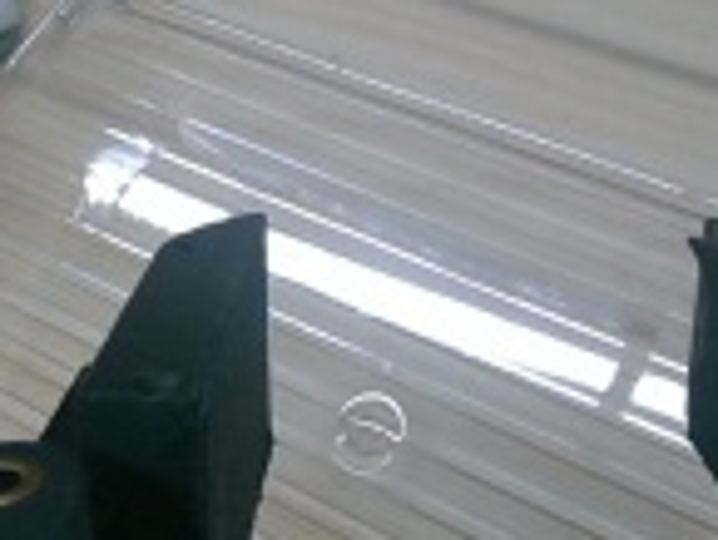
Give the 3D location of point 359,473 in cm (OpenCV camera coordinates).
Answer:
(0.0, 3.8, 20.3)

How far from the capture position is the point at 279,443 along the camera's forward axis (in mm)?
208

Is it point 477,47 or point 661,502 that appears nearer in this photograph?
point 661,502

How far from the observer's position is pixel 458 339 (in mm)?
213

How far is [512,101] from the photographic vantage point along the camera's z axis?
239mm

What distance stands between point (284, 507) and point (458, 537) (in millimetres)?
33

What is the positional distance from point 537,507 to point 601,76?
0.10 metres

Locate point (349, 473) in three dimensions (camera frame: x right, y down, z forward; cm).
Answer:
(-0.2, 3.8, 20.3)

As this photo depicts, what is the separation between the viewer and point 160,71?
259 millimetres

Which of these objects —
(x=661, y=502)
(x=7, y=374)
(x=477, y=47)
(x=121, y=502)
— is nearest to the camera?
(x=121, y=502)

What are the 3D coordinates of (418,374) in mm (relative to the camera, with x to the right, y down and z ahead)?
(12, 20, 211)

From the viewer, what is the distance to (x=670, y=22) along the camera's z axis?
24.3 cm

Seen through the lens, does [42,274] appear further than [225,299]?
Yes

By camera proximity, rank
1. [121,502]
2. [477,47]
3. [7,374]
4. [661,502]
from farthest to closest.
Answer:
[477,47] > [7,374] > [661,502] > [121,502]

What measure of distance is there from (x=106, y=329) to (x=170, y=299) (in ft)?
0.47

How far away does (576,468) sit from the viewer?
19.7cm

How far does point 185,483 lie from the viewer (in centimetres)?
7.5

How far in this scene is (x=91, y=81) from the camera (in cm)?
26.1

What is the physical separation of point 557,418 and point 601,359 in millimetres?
15

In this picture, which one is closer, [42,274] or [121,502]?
[121,502]

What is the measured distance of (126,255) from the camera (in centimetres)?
23.5

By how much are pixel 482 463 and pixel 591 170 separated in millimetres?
68

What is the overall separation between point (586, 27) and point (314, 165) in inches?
2.81
